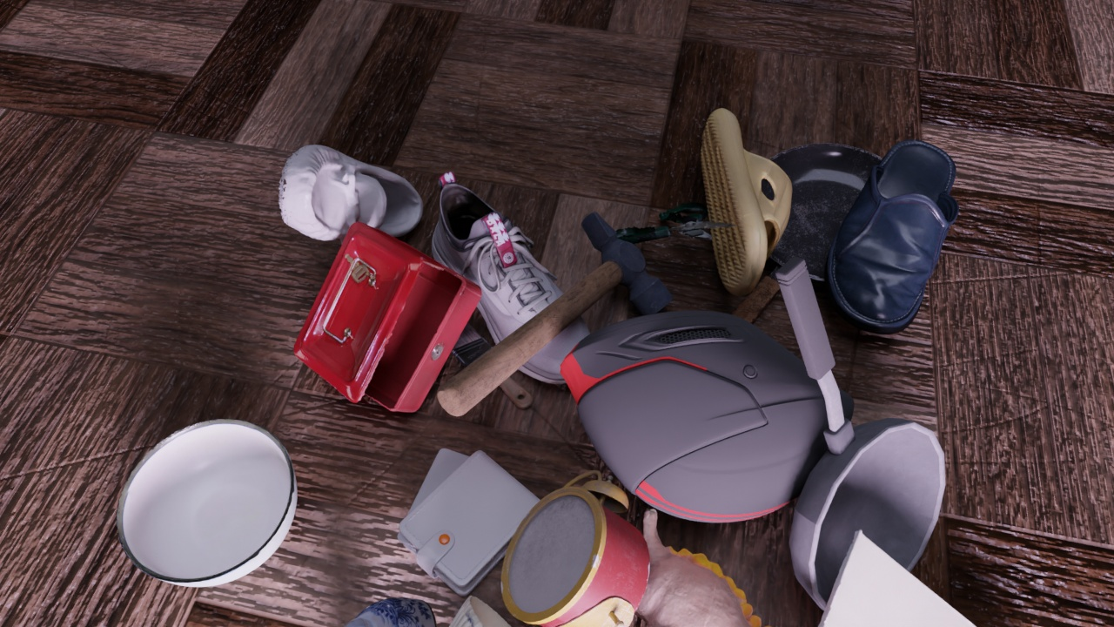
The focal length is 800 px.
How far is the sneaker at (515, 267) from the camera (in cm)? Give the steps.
Edges: (439, 177), (566, 356)
True size across the line of sight ≈ 23.4 cm
Size in the image = √((566 - 439)² + (356 - 177)²) = 219 px
Distance = focal length × true size / size in the image = 800 × 23.4 / 219 = 85.5 cm
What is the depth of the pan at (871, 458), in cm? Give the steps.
Edges: (804, 264), (820, 610)
True size across the line of sight ≈ 27.9 cm
Size in the image = √((820 - 804)² + (610 - 264)²) = 346 px
Distance = focal length × true size / size in the image = 800 × 27.9 / 346 = 64.5 cm
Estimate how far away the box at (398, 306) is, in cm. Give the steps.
Edges: (427, 255), (348, 400)
True size across the line of sight ≈ 16.8 cm
Size in the image = √((427 - 348)² + (400 - 255)²) = 165 px
Distance = focal length × true size / size in the image = 800 × 16.8 / 165 = 81.5 cm
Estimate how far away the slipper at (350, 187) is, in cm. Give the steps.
Edges: (281, 170), (417, 224)
True size across the line of sight ≈ 15.6 cm
Size in the image = √((417 - 281)² + (224 - 170)²) = 146 px
Distance = focal length × true size / size in the image = 800 × 15.6 / 146 = 85.5 cm
